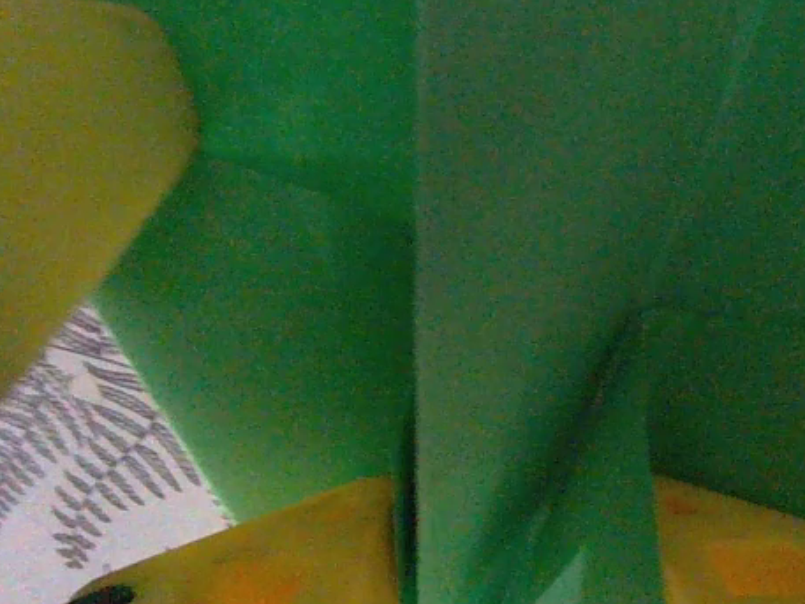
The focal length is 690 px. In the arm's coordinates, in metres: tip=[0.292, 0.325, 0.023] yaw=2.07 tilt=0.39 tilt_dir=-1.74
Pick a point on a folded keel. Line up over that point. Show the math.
Folded keel: at (532, 176)
Going straight down, the gripper lands at: (510, 508)
Offset right in the picture ≈ 0.007 m
Offset up in the picture ≈ 0.047 m
Picture right, in the arm's axes = (cos(yaw), sin(yaw)) = (cos(2.07), sin(2.07)) = (-0.479, 0.878)
Picture up, in the arm's axes = (-sin(yaw), cos(yaw)) = (-0.878, -0.479)
Move = offset right × picture right + offset up × picture up = 0.007 × (-0.479, 0.878) + 0.047 × (-0.878, -0.479) = (-0.045, -0.016) m
Goal = tip + move = (0.292, 0.325) + (-0.045, -0.016) = (0.247, 0.309) m
Distance to move = √((-0.045)² + (-0.016)²) = 0.048 m
Already lined up (within 0.02 m)? 0.048 ≥ 0.02, so no
